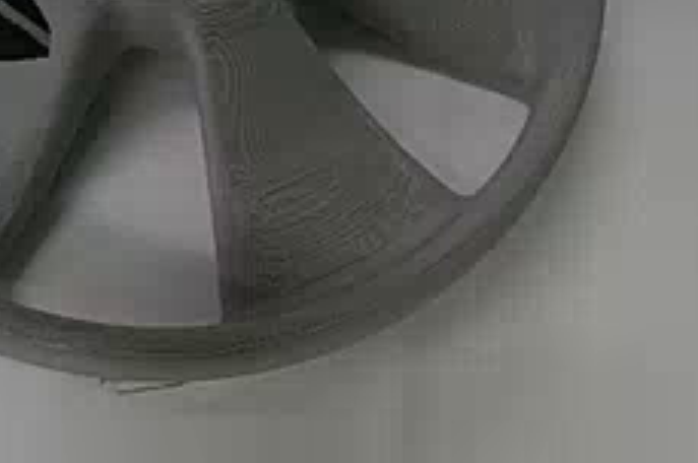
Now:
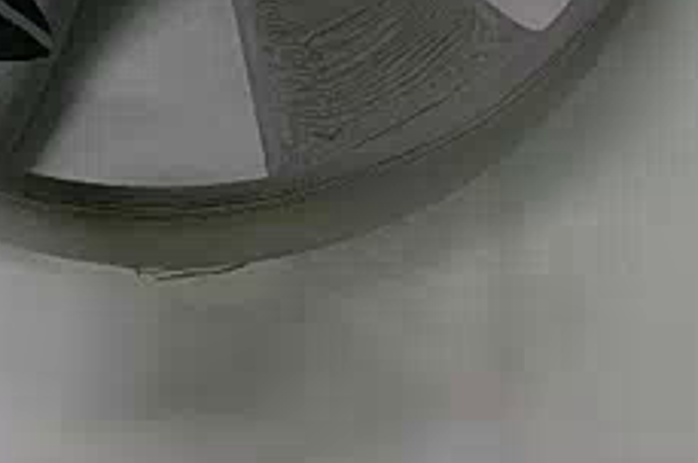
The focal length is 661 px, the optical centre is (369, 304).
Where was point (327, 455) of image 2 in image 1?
out of view
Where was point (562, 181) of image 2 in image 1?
[481, 312]
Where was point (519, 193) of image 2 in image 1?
[444, 322]
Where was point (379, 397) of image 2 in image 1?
out of view
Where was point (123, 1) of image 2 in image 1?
[109, 142]
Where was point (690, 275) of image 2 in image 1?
[585, 399]
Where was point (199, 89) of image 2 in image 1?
[171, 224]
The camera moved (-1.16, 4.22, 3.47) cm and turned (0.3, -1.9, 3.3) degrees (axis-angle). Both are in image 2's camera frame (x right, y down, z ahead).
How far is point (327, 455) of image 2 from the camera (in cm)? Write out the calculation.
Match in image 1: out of view, so can't triangulate
Depth ≈ 19.6 cm
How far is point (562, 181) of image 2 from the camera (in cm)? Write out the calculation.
Match in image 1: (481, 312)
Lens distortion: small
With the camera's turn undone = (481, 312) rotated by (-0.3, 1.9, -3.3) degrees = (504, 308)
Shift in y = 308 - 181 = 127 px
Pixels from centre = 308 - 304 = 4 px
Depth = (focal length × move down - pixels from centre × move ahead) / shift = (661 × 4.22 - 4 × 3.47) / 127 = (2789.42 - 13.88) / 127 = 2775.54 / 127 = 21.9 cm
